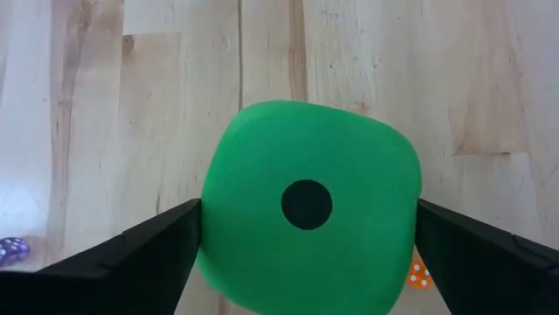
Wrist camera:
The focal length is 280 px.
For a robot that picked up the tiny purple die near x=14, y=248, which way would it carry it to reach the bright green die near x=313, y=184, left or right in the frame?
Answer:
Right.
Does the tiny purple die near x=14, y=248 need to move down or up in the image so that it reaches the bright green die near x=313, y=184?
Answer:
Up.
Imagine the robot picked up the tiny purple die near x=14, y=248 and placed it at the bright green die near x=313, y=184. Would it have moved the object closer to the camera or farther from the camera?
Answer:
Closer.
